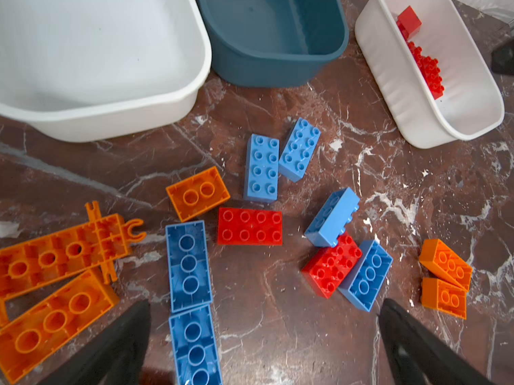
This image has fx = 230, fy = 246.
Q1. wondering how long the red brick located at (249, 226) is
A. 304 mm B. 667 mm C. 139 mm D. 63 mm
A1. D

